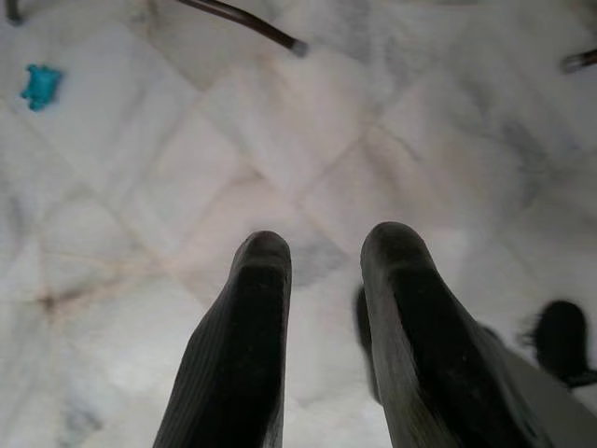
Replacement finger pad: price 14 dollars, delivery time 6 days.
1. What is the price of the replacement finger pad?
14 dollars
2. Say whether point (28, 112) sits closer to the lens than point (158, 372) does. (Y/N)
N.
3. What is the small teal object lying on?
The marble-look floor
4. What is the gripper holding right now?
The gripper isn't holding anything; there is nothing between its two fingers.
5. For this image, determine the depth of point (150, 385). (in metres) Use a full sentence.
From the lens, point (150, 385) is about 0.691 meters away.
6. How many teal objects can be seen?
One
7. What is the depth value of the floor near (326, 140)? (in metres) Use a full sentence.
Seen from the camera, the floor near (326, 140) lies at a depth of 0.665 meters.
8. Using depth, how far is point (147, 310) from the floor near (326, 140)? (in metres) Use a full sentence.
In the real scene, point (147, 310) and the floor near (326, 140) are separated by 0.449 meters, point to point.
